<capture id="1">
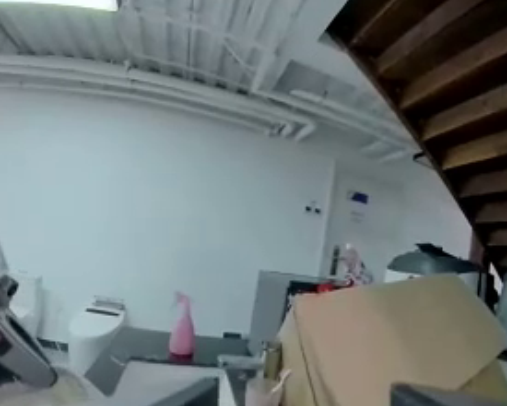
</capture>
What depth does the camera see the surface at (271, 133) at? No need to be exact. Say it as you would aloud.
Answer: Two hundred ninety-six centimetres
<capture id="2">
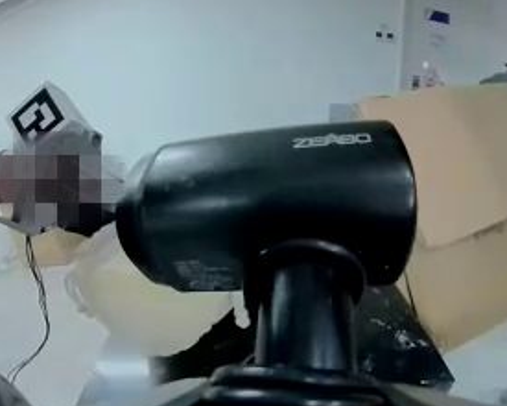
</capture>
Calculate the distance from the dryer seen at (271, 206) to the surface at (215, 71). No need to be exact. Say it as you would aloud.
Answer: Two hundred seventy-five centimetres
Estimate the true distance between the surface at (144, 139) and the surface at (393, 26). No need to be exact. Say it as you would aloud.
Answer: Two hundred sixty-four centimetres
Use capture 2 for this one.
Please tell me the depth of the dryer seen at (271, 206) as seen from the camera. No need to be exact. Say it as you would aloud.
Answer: Eleven centimetres
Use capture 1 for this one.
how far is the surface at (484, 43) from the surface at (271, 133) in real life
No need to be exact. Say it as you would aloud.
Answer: Two hundred ten centimetres
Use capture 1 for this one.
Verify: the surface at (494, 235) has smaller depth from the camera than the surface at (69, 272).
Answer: Yep
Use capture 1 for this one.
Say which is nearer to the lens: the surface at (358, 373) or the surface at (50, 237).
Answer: The surface at (358, 373)
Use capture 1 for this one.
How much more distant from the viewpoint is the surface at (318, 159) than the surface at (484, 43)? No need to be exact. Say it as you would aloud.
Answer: One hundred ninety-nine centimetres
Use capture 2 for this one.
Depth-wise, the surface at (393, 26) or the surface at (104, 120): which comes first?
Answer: The surface at (393, 26)
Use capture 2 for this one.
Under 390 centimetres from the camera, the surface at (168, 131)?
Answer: Yep
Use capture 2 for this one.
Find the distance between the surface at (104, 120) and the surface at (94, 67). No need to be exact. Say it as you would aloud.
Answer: Fifty-three centimetres
